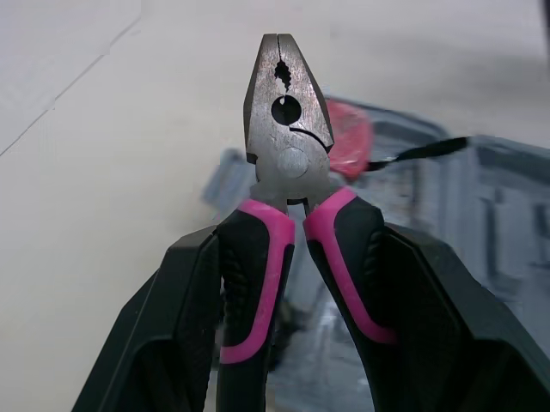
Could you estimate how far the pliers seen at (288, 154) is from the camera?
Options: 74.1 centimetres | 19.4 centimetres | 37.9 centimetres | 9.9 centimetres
9.9 centimetres
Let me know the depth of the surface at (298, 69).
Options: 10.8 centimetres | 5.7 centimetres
10.8 centimetres
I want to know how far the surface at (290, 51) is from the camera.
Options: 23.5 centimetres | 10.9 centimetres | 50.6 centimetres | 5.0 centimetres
10.9 centimetres
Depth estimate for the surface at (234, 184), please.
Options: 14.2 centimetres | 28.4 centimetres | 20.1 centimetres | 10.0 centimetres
20.1 centimetres
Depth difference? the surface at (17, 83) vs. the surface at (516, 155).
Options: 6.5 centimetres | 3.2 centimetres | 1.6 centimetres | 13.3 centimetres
6.5 centimetres
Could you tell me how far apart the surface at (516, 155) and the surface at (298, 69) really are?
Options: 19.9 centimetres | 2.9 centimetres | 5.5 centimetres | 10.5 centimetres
19.9 centimetres
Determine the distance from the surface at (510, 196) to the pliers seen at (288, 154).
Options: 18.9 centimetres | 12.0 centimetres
18.9 centimetres
